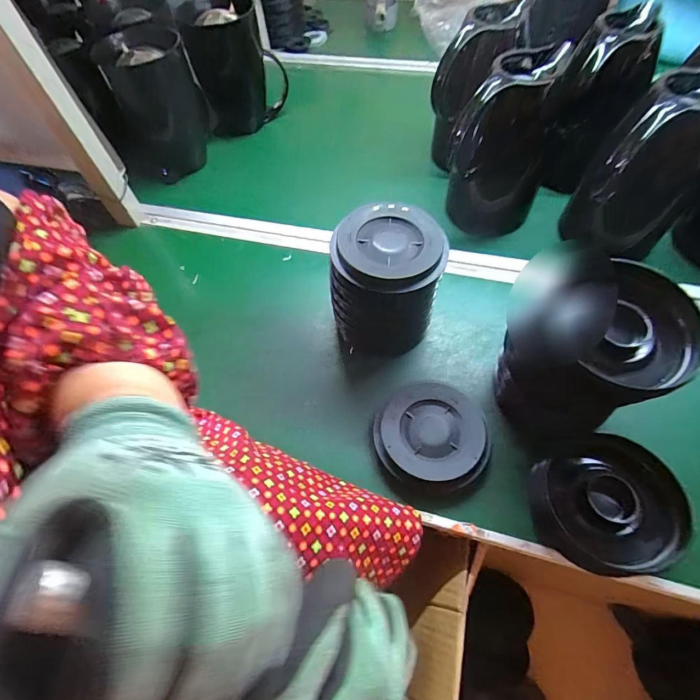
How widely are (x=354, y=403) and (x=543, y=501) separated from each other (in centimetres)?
21.9

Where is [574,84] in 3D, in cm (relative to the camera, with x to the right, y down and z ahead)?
(28.8, -34.1, 51.0)

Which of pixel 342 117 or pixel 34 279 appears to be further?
pixel 342 117

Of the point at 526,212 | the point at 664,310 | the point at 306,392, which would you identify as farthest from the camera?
the point at 526,212

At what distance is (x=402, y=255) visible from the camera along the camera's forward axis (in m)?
0.406

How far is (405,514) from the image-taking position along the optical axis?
352 millimetres

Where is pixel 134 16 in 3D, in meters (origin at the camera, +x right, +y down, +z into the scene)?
(-0.358, -0.552, 0.653)

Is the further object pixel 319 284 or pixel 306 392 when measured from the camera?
pixel 319 284

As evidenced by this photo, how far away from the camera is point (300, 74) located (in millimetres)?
949

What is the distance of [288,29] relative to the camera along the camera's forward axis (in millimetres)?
914

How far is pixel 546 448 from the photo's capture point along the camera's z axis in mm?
408

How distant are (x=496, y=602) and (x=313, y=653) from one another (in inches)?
24.65

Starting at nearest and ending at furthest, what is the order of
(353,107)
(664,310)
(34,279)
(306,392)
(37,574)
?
(37,574) < (34,279) < (664,310) < (306,392) < (353,107)

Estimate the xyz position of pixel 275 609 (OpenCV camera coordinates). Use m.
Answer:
(-0.029, 0.100, 0.151)

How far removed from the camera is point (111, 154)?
587mm

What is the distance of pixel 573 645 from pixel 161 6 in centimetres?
126.0

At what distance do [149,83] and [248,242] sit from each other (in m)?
0.272

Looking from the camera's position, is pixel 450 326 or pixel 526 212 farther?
pixel 526 212

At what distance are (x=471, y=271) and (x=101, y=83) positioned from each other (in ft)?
2.071

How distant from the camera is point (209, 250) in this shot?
2.037ft

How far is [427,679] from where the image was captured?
37.3cm

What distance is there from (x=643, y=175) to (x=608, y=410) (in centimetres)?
30.1

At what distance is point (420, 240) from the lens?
0.415 meters
